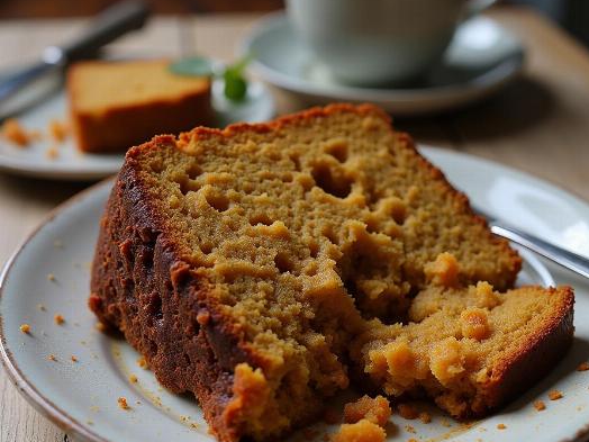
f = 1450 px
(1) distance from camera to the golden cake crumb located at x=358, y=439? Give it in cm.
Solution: about 43.6 centimeters
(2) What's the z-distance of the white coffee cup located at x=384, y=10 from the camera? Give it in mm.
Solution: about 685 millimeters
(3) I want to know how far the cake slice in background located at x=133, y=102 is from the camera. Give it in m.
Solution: about 0.636 meters
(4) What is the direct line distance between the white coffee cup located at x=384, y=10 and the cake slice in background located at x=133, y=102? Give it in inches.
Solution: about 5.1 inches
